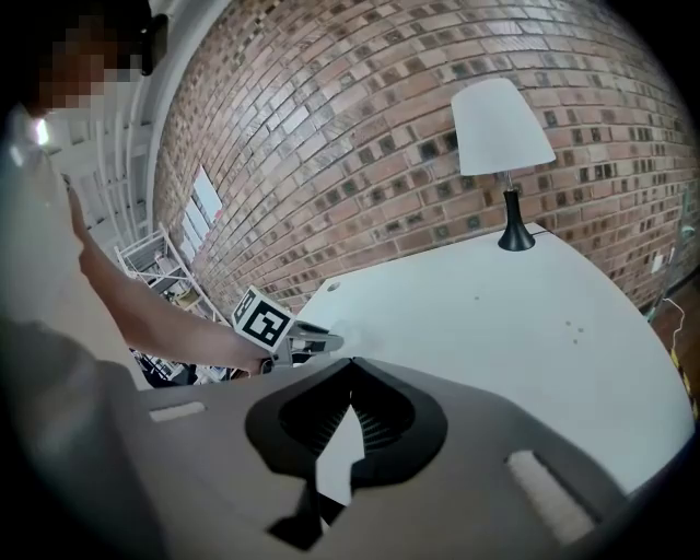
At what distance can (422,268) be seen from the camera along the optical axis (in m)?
0.445

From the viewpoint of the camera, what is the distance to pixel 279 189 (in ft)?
1.915

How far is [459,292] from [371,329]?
200 millimetres

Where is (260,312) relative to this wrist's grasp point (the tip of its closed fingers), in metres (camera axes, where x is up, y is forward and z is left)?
(0.005, 0.104, 0.121)

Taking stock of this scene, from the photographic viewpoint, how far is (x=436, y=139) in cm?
34.0

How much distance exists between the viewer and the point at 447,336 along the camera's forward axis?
0.786 ft

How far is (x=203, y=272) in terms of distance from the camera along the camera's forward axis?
130.0 centimetres

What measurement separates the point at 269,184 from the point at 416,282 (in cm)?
66.4

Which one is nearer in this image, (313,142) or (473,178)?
(473,178)

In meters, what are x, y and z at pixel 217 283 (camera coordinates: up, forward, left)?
(-0.054, 1.288, 1.261)

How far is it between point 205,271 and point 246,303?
5.380ft

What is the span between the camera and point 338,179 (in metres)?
0.496

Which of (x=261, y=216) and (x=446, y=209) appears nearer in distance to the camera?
(x=446, y=209)

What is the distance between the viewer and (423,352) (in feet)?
0.782

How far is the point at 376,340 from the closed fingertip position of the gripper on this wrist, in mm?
220

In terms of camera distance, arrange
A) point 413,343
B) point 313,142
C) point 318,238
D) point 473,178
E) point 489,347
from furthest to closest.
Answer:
point 318,238 > point 313,142 > point 473,178 > point 413,343 > point 489,347

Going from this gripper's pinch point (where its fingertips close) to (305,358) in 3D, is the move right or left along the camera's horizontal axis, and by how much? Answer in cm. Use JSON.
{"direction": "left", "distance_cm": 8.4}

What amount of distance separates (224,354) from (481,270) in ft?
1.687

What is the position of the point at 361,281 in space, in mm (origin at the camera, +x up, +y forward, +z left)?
(-12, 557, -31)

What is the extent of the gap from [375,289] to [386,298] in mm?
67

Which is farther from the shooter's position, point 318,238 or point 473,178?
point 318,238

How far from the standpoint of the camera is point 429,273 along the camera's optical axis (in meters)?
0.410

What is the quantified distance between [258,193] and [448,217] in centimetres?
75.1

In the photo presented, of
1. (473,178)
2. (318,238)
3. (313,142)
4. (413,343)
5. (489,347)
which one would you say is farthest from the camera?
(318,238)

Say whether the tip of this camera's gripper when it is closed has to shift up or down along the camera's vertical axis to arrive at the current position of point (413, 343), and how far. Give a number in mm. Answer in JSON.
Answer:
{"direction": "down", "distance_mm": 60}

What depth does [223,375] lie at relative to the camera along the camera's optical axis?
4.881ft

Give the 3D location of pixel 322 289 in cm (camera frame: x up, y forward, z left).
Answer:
(-4.6, 66.7, 12.4)
